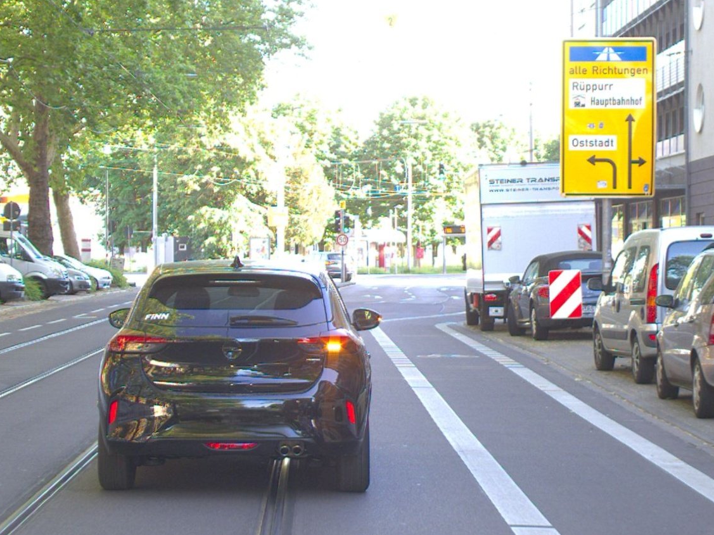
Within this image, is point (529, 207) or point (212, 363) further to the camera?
point (529, 207)

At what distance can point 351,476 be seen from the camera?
551 inches

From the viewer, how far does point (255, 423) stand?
12.7 m

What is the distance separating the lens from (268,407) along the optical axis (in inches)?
498

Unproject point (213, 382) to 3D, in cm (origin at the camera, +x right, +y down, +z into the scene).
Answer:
(-84, 67, 1271)

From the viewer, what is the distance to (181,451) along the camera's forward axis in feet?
41.6

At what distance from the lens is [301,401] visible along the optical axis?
1269cm

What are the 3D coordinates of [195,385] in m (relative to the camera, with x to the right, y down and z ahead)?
(-0.94, 0.68, 12.67)

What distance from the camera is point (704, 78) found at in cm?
5979

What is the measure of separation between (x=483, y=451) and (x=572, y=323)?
20.2 m

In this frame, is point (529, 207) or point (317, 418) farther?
point (529, 207)

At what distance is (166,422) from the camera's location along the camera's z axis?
12692 millimetres

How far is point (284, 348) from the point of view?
12.7 metres

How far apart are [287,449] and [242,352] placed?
62cm

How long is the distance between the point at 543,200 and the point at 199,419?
28.7m

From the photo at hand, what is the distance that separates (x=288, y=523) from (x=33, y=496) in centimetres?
185

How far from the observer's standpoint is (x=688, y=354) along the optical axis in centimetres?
2203

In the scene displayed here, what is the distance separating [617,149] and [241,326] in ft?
72.9

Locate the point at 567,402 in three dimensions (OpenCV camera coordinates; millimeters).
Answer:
(2126, 1366, 21976)

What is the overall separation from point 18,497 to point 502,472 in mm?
3622

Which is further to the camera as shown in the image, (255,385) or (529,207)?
(529,207)
